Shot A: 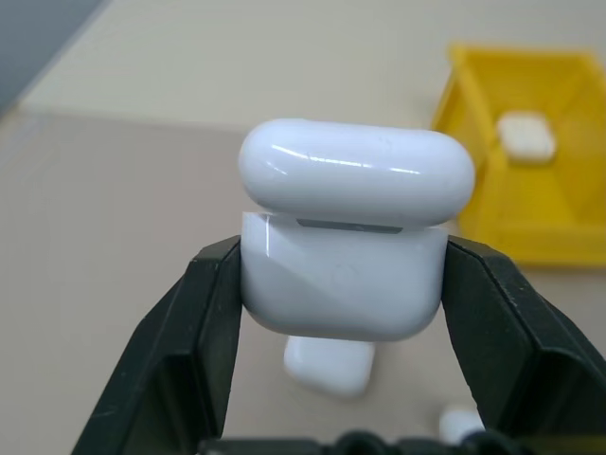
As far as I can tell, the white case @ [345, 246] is 8.6 centimeters from the camera.
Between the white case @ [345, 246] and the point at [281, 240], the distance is 1.5 centimeters.
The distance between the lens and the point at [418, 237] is 8.7 centimeters.
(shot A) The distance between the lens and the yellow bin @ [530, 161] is 29.9 centimeters.
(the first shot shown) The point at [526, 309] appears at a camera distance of 6.5 centimeters.
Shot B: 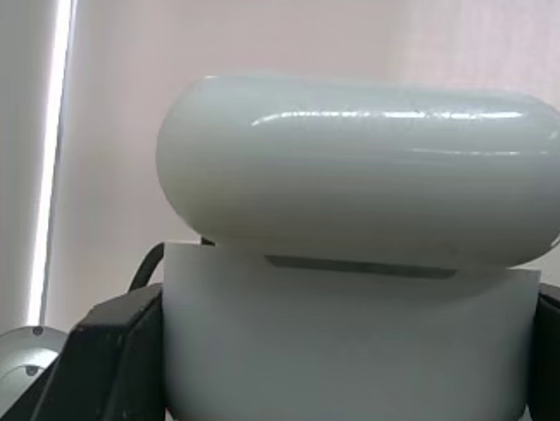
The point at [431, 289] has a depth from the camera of 8.7 centimeters.
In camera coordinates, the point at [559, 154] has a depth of 7.6 centimeters.
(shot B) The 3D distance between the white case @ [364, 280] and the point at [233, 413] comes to 2.5 centimeters.
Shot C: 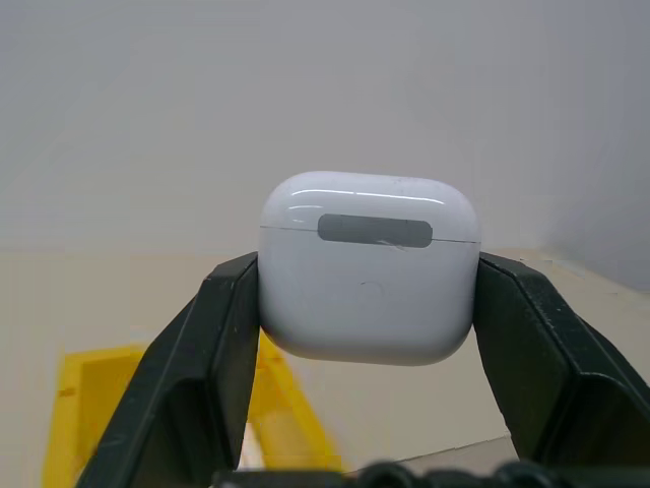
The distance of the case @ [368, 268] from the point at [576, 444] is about 4.7 centimeters.
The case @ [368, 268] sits 8.7 centimeters from the camera.
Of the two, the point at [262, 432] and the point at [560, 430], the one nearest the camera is the point at [560, 430].
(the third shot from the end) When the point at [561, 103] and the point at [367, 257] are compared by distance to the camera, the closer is the point at [367, 257].
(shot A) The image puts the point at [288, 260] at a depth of 8.7 centimeters.
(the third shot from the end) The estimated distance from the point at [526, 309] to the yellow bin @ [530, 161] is 28.3 centimeters.
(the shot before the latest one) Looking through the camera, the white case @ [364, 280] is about 8.8 centimeters away.
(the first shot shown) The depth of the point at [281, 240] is 8.7 centimeters.
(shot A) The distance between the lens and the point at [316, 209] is 7.9 centimeters.
